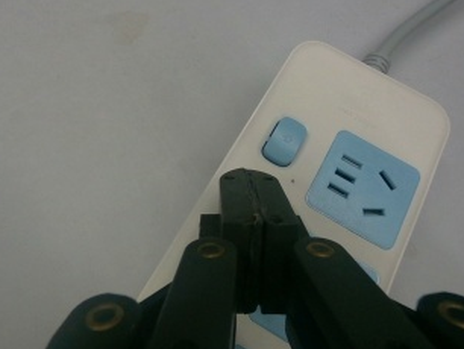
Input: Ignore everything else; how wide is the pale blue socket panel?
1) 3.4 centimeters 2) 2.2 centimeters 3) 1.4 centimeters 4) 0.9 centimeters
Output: 1)
